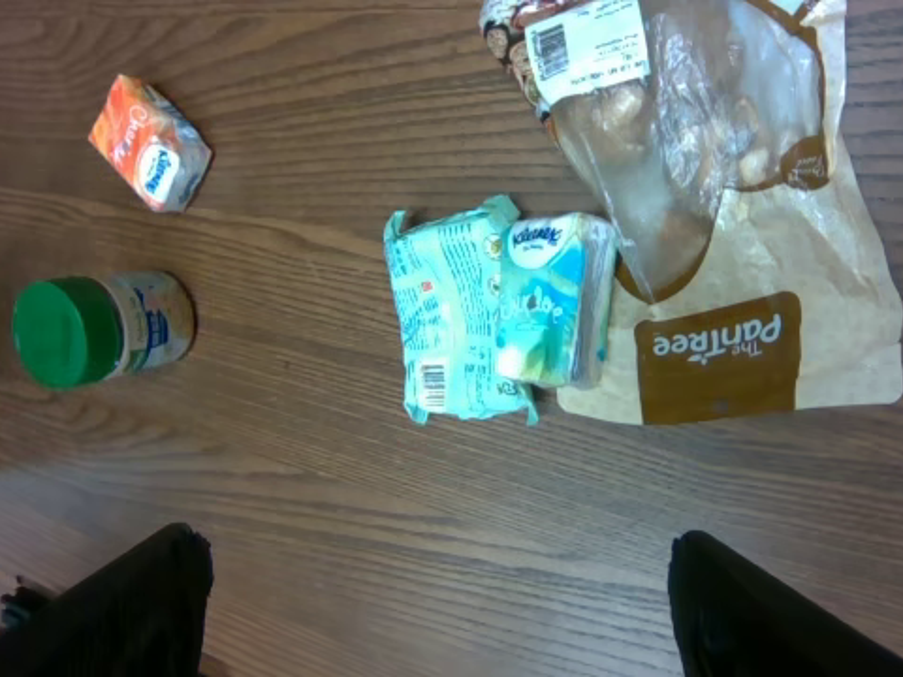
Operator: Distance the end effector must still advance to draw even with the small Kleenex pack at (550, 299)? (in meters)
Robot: 0.174 meters
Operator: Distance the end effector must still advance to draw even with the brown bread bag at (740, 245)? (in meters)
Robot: 0.181 meters
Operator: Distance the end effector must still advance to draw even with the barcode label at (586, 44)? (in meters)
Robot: 0.215 meters
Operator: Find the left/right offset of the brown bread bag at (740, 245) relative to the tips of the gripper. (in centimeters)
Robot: 12.2 centimeters to the right
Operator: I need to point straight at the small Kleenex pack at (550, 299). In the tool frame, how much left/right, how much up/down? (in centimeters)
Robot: 4.1 centimeters to the right; 2.4 centimeters down
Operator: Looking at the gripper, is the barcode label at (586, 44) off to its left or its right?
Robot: right
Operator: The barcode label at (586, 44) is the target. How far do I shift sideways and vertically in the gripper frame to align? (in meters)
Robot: 0.056 meters to the right; 0.077 meters up
